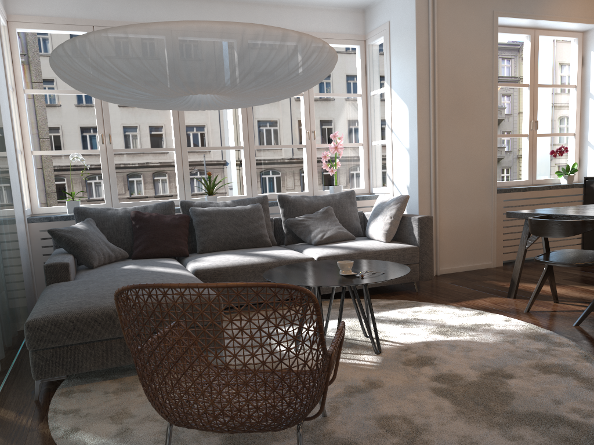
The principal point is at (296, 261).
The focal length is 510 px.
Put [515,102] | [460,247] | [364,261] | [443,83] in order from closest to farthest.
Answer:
[364,261] < [443,83] < [460,247] < [515,102]

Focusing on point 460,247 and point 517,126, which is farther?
point 517,126

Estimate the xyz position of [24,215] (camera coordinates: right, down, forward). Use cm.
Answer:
(-221, -37, 417)

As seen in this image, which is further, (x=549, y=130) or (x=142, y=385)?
(x=549, y=130)

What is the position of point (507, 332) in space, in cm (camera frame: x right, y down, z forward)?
(129, 44, 316)

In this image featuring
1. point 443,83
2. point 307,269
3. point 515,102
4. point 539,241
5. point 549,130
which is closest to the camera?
point 307,269

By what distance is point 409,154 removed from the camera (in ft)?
16.5

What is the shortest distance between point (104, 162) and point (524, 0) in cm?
442

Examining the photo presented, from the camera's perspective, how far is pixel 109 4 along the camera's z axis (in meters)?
4.64

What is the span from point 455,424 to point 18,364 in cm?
251

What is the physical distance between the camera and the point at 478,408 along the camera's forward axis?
2166 millimetres

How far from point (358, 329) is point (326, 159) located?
257cm

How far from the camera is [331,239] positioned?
4.51 meters

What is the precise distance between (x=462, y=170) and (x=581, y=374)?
302 cm

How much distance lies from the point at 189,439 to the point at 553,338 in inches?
85.4

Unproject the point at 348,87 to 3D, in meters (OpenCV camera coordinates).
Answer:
(5.35, -17.94, 52.88)

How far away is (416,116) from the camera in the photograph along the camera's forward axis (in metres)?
4.85

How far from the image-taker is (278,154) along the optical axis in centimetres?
5437

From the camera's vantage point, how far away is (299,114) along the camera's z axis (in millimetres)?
53689

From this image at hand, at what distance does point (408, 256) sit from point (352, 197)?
1.04 m

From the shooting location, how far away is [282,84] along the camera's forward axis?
2550 millimetres

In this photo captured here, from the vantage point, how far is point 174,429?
2114 mm

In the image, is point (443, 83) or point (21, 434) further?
point (443, 83)
